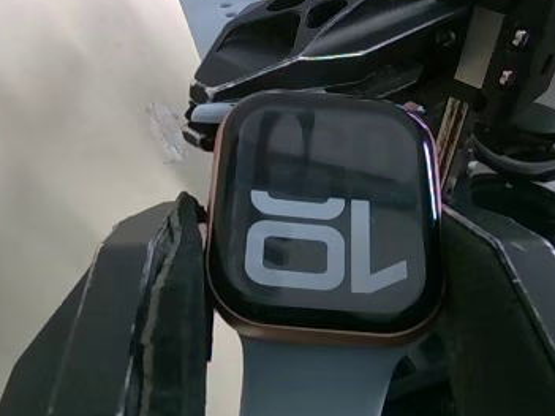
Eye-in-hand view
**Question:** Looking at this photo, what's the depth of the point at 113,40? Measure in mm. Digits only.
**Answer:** 228

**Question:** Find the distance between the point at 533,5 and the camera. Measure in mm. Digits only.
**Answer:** 132

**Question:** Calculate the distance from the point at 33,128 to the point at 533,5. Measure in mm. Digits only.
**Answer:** 133

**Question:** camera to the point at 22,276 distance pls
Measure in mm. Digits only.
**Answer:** 154

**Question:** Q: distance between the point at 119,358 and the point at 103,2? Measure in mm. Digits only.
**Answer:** 200

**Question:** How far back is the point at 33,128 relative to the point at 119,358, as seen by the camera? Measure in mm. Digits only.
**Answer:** 113

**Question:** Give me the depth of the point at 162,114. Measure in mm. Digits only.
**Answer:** 244

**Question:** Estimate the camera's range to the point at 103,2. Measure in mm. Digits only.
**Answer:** 231

